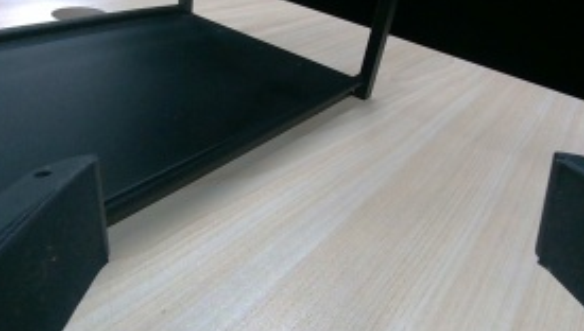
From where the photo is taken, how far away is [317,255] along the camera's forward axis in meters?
0.197

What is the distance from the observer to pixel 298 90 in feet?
1.056

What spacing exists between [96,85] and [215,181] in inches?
4.53

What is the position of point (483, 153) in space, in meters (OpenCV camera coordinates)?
(0.123, -0.008, 0.298)

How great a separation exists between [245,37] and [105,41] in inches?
4.64

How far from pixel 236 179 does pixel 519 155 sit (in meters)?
0.192

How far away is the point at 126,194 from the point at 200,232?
36mm

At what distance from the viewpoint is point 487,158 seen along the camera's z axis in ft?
0.963

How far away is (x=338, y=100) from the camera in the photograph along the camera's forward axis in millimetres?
322

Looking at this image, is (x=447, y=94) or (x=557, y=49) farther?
(x=557, y=49)

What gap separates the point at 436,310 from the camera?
0.182 m

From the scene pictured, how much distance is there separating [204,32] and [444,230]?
0.269 meters

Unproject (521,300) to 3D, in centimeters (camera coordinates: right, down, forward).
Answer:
(9.4, 5.5, 19.5)

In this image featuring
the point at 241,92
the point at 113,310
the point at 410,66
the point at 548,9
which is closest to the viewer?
the point at 113,310

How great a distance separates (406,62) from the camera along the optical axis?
16.72 inches

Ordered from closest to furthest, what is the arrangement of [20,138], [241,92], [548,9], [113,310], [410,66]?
[113,310], [20,138], [241,92], [410,66], [548,9]

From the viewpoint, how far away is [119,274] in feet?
0.565

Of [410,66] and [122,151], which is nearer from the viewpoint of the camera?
[122,151]

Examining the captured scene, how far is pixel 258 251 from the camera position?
0.636 feet

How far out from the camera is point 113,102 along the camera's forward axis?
10.54 inches

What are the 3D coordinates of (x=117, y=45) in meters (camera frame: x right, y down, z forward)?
(-0.131, -0.090, 0.340)

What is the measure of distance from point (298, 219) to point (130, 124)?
0.110 metres

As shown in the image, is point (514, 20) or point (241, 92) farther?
point (514, 20)
